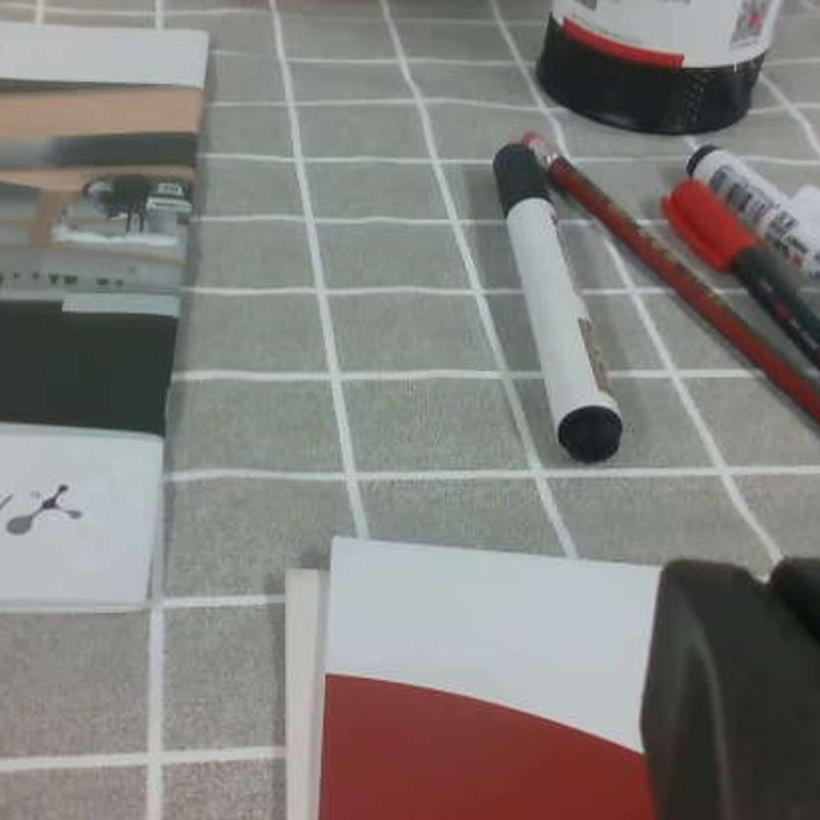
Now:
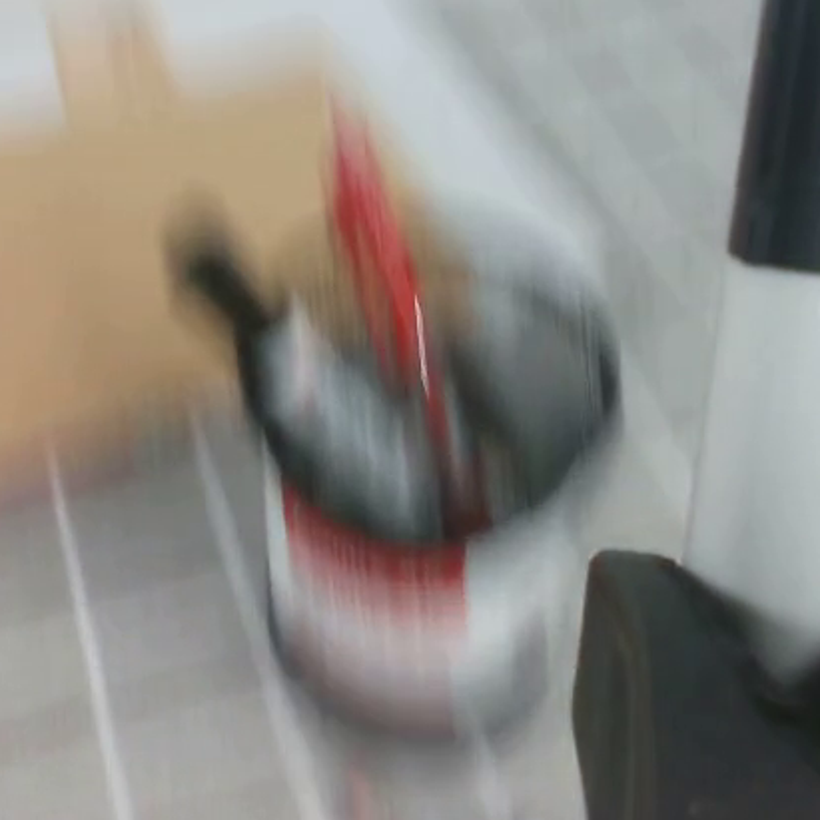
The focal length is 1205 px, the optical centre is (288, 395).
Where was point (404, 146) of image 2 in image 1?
out of view
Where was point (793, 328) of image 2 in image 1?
out of view
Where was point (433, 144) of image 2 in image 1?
out of view
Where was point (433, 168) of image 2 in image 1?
out of view
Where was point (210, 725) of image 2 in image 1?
[488, 108]
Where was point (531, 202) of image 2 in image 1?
out of view
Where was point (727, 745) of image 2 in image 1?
on the gripper
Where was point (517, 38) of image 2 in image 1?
out of view
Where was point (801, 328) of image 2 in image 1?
out of view
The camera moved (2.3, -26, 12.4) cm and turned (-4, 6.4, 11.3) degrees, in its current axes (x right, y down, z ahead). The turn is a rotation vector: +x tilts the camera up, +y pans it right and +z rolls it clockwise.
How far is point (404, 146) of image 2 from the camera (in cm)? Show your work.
In image 1: out of view, so can't triangulate
Depth ≈ 57.2 cm
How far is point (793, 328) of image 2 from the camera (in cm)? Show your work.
In image 1: out of view, so can't triangulate
Depth ≈ 9.4 cm
